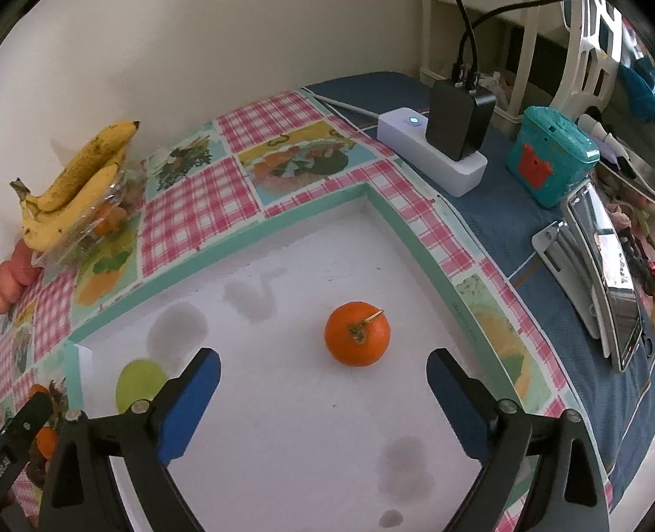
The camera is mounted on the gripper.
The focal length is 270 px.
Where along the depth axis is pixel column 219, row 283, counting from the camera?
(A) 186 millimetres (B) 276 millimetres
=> A
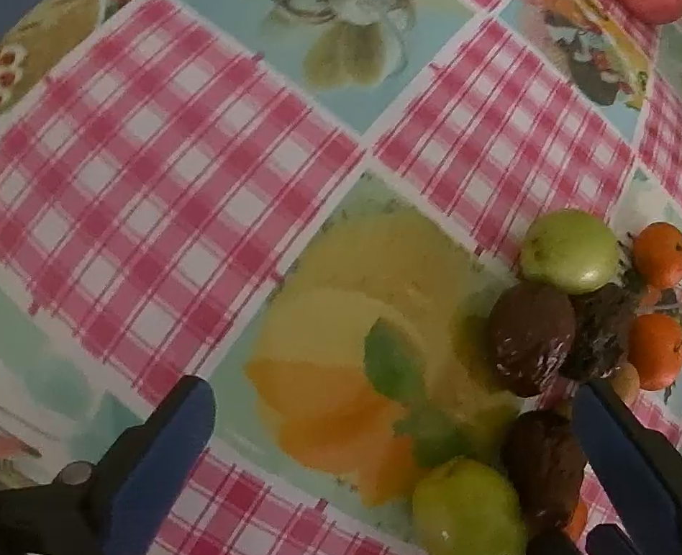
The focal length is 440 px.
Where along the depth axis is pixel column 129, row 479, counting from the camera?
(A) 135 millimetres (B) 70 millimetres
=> B
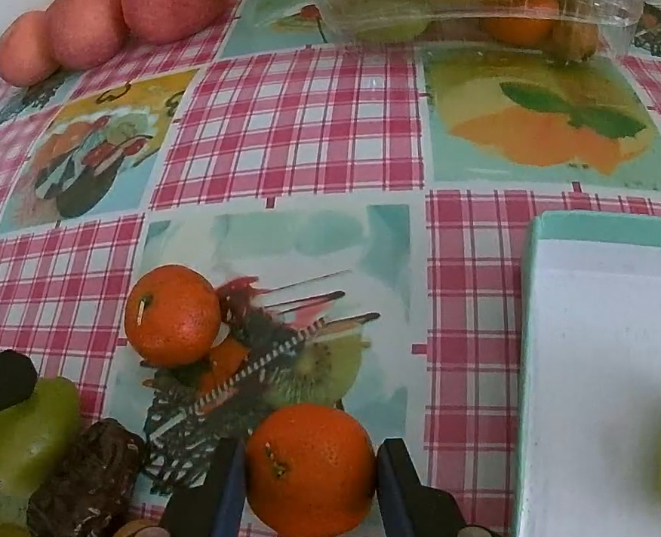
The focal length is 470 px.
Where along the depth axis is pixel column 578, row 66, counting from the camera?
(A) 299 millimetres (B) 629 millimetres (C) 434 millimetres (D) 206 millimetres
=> D
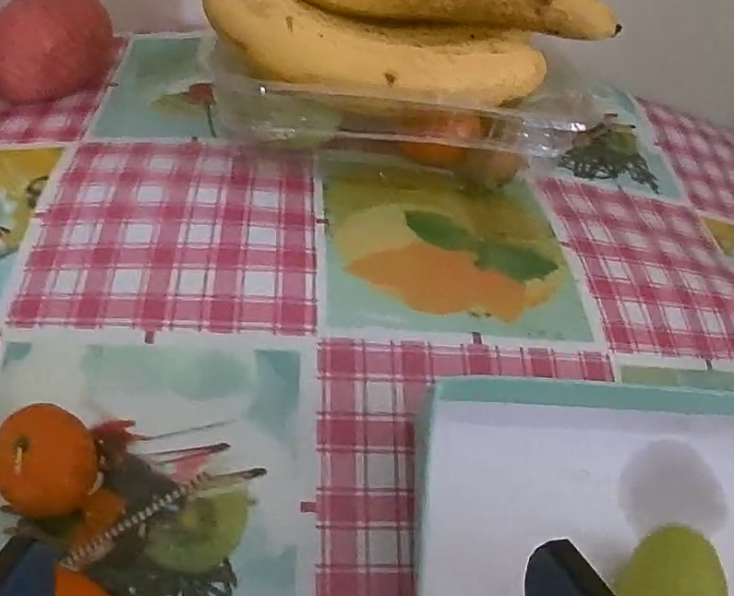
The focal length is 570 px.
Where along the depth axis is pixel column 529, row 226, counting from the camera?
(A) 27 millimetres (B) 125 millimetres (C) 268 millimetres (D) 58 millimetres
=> C
